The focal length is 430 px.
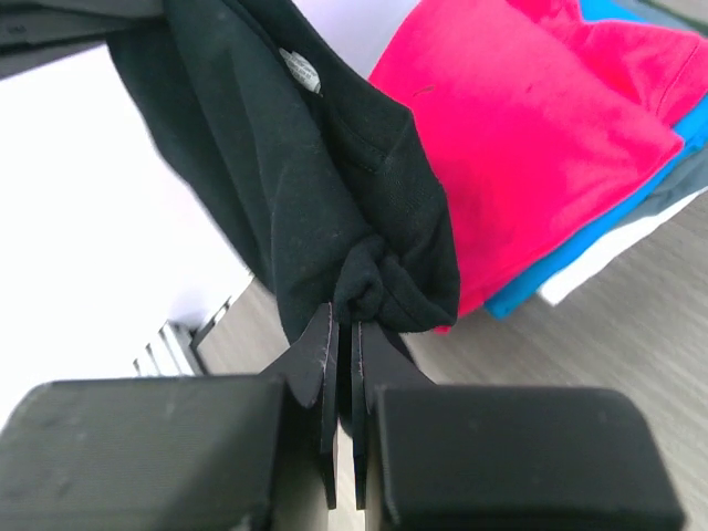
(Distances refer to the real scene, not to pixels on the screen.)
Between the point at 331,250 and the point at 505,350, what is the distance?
25.1 cm

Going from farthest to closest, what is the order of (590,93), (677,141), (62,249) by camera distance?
(62,249)
(590,93)
(677,141)

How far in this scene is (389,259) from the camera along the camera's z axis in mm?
141

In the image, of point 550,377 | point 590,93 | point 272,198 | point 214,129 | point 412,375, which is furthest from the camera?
point 550,377

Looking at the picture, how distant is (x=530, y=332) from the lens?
0.34 meters

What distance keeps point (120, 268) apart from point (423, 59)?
15.19 inches

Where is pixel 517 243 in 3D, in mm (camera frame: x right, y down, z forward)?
(103, -13, 275)

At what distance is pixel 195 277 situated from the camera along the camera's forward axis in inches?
21.77

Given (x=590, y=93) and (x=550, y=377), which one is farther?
(x=550, y=377)

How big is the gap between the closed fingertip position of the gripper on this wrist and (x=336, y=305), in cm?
1.9

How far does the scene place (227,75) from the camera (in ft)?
0.57

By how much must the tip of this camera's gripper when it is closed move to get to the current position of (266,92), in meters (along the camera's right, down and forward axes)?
(-0.031, -0.083, 0.013)

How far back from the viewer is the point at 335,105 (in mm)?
173

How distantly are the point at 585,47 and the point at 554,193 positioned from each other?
0.09 metres

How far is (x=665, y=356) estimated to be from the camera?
0.965 ft

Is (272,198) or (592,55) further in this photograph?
(592,55)

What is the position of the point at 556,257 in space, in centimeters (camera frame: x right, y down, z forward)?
(14.5, -0.6, 31.1)

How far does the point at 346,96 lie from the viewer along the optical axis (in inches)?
6.70

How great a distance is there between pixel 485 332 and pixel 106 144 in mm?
375

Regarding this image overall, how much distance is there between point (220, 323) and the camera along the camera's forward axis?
52.6 cm

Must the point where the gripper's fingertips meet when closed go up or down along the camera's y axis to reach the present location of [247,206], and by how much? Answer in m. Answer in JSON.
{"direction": "up", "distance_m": 0.043}

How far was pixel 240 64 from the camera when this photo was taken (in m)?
0.17

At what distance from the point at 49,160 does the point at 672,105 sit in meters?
0.46

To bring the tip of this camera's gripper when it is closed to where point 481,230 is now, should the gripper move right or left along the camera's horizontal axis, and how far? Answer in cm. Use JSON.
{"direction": "right", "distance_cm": 8.7}

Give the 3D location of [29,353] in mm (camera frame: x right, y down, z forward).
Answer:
(-369, 100, 485)

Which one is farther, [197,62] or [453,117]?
[453,117]

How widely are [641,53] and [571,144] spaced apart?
0.190 ft
